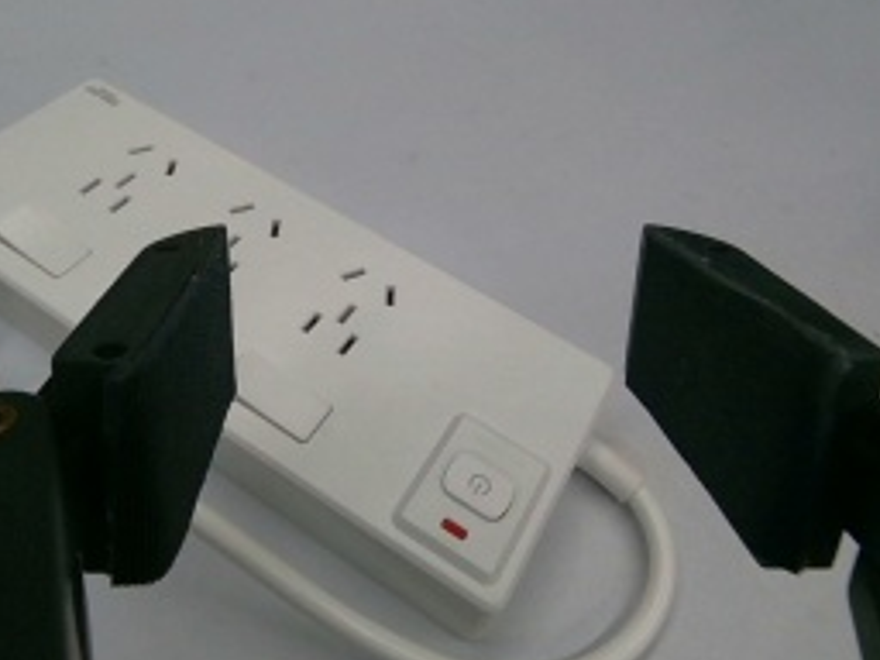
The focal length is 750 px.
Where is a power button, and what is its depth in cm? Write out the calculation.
Pixel: (479, 486)
Endpoints: (449, 464), (508, 506)
Size in pixels = √((508 − 449)² + (506 − 464)²) = 72 px
Real size ≈ 1.8 cm
Depth = focal length × real size / size in pixels = 750 × 1.8 / 72 = 18.8 cm
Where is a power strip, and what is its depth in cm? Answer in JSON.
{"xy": [414, 417], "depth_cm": 20.3}
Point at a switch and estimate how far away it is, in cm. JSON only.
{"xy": [29, 232], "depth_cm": 22.5}
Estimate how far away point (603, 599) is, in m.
0.202
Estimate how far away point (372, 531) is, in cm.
18.2
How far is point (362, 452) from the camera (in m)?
0.194
